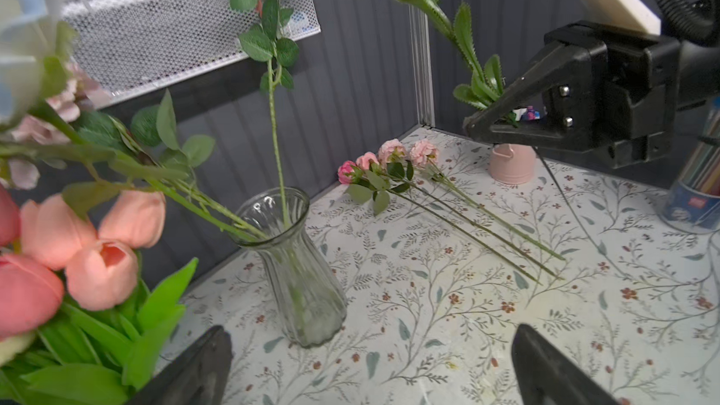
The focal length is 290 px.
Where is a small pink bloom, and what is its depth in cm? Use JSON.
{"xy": [103, 269], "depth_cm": 16.9}
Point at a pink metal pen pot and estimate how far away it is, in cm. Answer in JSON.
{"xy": [509, 165], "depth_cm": 59.9}
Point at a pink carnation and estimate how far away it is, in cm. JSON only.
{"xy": [424, 152], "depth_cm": 70.6}
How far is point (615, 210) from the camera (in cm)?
51.5
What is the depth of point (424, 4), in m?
0.18
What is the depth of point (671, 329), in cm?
35.9
